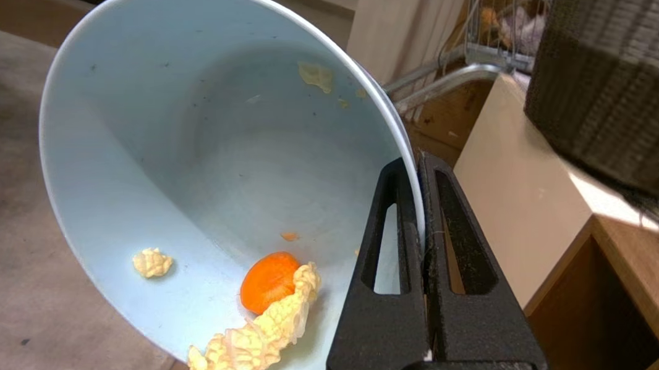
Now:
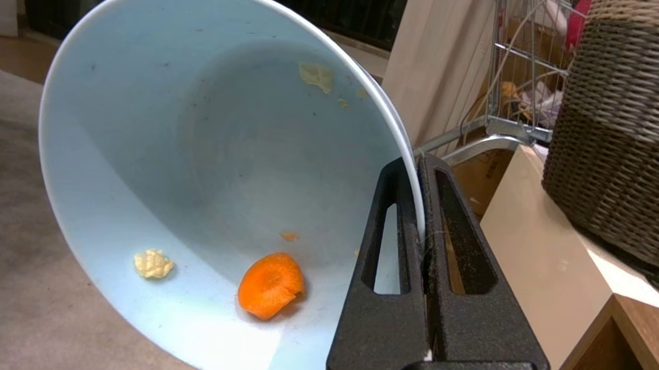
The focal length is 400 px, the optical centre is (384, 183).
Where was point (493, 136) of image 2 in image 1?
[472, 65]
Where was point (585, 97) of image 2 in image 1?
[571, 17]
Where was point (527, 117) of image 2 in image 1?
[506, 45]
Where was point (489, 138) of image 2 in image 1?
[468, 67]
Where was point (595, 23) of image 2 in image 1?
out of view
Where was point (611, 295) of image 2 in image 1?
[591, 215]
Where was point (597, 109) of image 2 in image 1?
[583, 29]
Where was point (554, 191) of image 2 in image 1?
[536, 117]
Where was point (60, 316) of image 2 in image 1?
[42, 266]
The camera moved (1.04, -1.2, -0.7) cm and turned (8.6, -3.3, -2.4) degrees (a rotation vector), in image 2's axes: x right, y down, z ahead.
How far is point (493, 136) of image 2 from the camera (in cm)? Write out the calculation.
Match in image 1: (472, 65)
Lens distortion: small
Without the rotation = (472, 65) rotated by (-8.6, 3.3, 2.4) degrees = (497, 131)
Shift in y = 131 - 136 = -5 px, too small to triangulate
Estimated depth ~ 103.7 cm
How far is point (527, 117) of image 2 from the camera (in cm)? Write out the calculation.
Match in image 1: (506, 45)
Lens distortion: small
Without the rotation = (506, 45) rotated by (-8.6, 3.3, 2.4) degrees = (531, 113)
Shift in x = 531 - 527 = 4 px, too small to triangulate
Estimated depth ~ 105.6 cm
